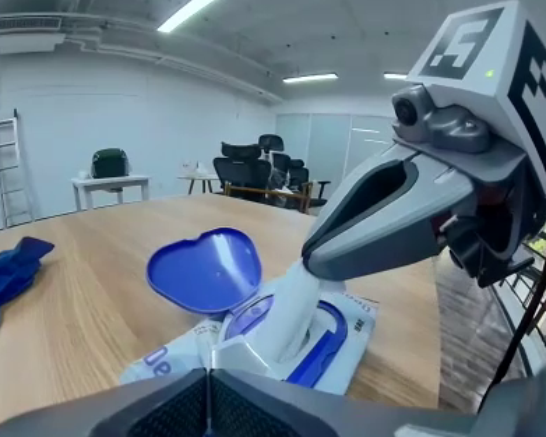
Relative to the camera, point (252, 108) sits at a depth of 5.518 m.
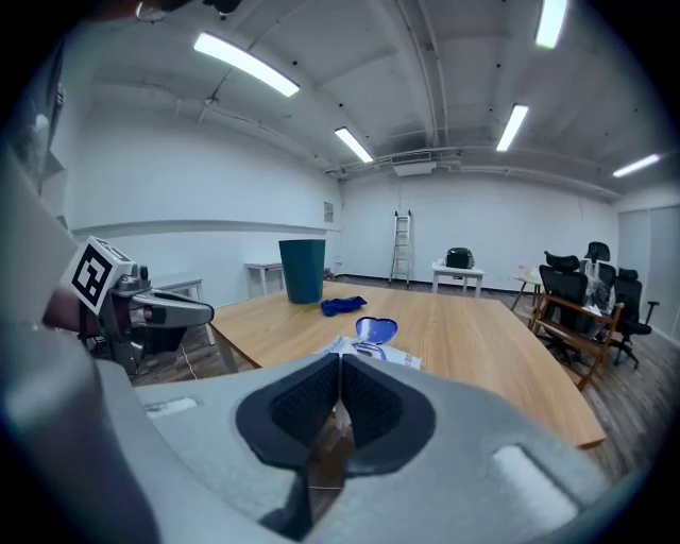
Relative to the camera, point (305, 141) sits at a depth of 2.711 m.
